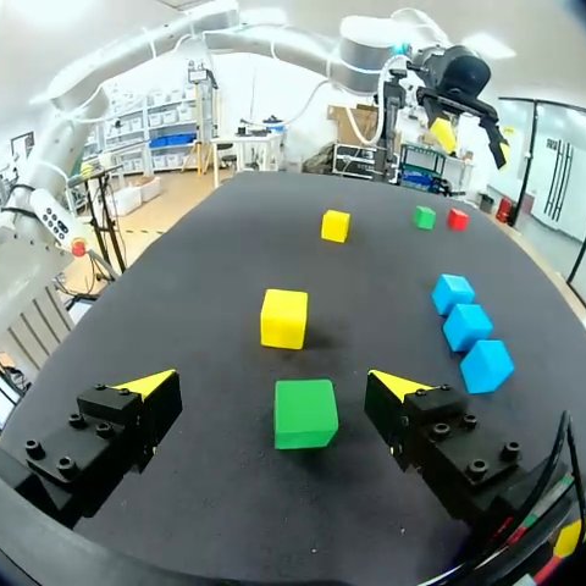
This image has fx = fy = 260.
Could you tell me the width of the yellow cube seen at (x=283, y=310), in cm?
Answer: about 3 cm
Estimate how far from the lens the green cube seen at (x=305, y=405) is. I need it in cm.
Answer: about 11 cm
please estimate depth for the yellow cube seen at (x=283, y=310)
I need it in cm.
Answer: about 17 cm
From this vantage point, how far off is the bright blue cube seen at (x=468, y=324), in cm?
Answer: about 16 cm
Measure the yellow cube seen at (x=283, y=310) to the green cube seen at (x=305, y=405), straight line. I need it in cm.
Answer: about 7 cm
